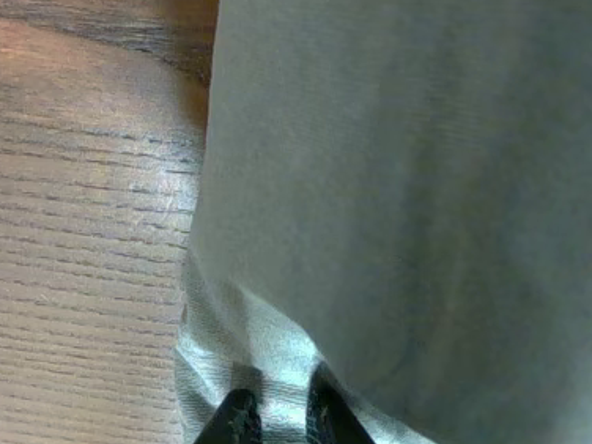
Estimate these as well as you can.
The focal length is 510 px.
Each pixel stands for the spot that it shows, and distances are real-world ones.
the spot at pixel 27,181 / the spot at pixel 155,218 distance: 2.5 cm
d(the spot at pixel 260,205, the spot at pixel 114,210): 2.9 cm
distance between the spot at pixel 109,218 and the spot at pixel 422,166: 6.1 cm
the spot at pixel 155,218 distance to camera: 10.0 cm
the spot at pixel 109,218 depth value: 10.0 cm
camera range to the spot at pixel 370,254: 10.4 cm
